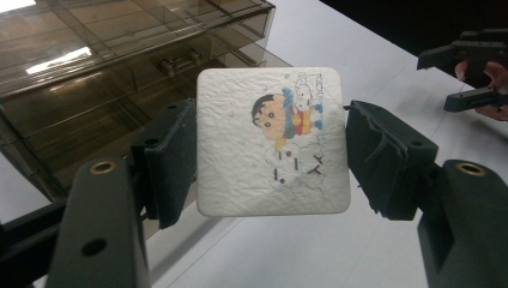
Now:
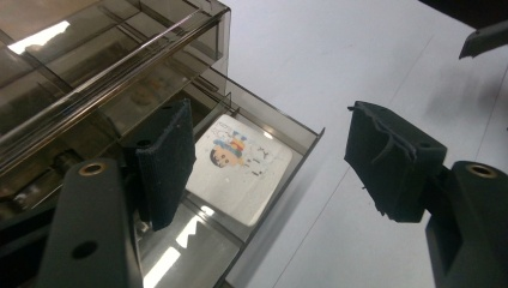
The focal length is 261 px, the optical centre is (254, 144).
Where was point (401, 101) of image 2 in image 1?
[378, 100]
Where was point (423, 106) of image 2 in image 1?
[394, 105]
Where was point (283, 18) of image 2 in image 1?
[297, 41]
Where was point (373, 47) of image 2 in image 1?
[360, 67]
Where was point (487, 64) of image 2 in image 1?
[443, 89]
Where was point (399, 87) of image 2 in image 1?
[377, 92]
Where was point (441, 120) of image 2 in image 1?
[406, 116]
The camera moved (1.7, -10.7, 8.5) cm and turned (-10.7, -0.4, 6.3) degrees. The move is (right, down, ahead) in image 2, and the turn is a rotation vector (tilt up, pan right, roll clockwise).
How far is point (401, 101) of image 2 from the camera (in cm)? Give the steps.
Same point in image 1: (378, 100)
Lens distortion: small
With the camera's turn undone = (378, 100) rotated by (10.7, 0.4, -6.3) degrees = (379, 33)
Shift in y = 33 − 101 = -68 px
Pixels from centre = 33 − 144 = -111 px
Depth = (focal length × move down − pixels from centre × move ahead) / shift = (261 × (-10.7) − (-111) × 8.5) / (-68) = (-2792.7 − (-943.5)) / (-68) = -1849.2 / (-68) = 27.2 cm
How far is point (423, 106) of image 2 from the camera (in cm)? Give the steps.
Same point in image 1: (394, 105)
Lens distortion: small
With the camera's turn undone = (394, 105) rotated by (10.7, 0.4, -6.3) degrees = (396, 36)
Shift in y = 36 − 106 = -70 px
Pixels from centre = 36 − 144 = -108 px
Depth = (focal length × move down − pixels from centre × move ahead) / shift = (261 × (-10.7) − (-108) × 8.5) / (-70) = (-2792.7 − (-918)) / (-70) = -1874.7 / (-70) = 26.8 cm
